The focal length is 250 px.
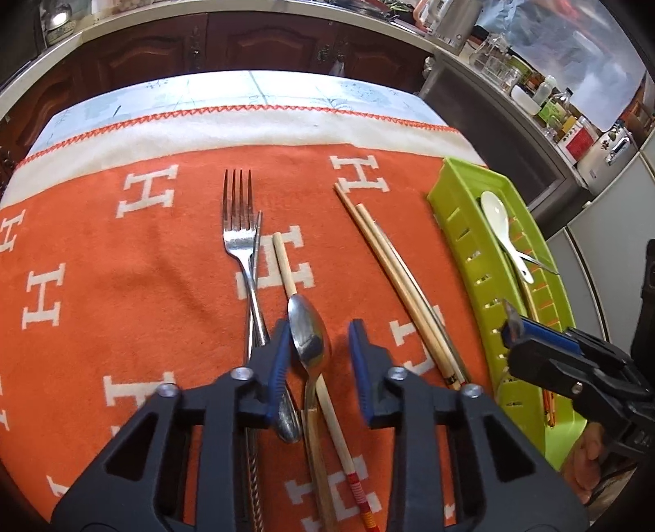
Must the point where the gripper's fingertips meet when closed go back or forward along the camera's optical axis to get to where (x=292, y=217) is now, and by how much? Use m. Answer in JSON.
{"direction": "forward", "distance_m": 0.037}

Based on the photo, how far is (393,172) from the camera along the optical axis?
22.3 centimetres

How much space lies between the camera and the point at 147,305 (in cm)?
11.4

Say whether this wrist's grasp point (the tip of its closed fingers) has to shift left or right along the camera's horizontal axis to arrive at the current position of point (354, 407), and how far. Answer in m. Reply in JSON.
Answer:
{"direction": "right", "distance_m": 0.018}

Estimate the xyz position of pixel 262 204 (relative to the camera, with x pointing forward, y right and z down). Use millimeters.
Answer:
(166, -40, -36)

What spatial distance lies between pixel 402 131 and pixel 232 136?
0.679ft

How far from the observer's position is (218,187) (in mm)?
163

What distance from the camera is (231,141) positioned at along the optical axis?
0.19 metres

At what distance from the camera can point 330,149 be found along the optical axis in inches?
8.44

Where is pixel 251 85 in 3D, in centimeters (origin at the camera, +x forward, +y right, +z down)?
(26.0, -8.9, -22.1)

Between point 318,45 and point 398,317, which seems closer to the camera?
point 398,317

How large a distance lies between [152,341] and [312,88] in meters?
0.34

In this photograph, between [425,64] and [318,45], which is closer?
[318,45]

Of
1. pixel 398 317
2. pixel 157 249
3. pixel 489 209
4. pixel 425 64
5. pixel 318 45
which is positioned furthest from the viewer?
pixel 425 64

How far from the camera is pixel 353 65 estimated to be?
61.4cm

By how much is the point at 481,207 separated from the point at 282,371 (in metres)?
0.25

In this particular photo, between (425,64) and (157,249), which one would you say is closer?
(157,249)

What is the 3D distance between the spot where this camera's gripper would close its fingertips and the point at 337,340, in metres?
0.02

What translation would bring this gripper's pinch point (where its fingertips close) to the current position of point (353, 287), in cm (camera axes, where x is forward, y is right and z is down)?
(2.4, 2.0, -1.6)

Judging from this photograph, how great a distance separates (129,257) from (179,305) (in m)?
0.05

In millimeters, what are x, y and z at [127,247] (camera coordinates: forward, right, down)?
(124, -122, -6)

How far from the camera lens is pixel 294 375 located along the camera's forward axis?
120 millimetres

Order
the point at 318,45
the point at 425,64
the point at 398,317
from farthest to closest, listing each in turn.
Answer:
1. the point at 425,64
2. the point at 318,45
3. the point at 398,317

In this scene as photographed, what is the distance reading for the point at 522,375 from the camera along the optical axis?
0.235 ft

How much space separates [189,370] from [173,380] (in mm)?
11

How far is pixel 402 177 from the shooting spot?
0.739 feet

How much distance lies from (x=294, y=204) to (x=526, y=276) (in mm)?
205
